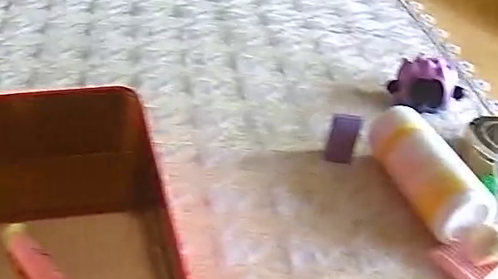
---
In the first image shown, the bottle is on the right.
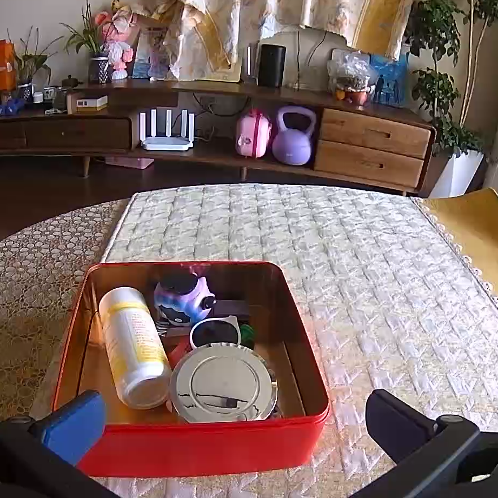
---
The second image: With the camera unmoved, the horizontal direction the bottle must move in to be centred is right.
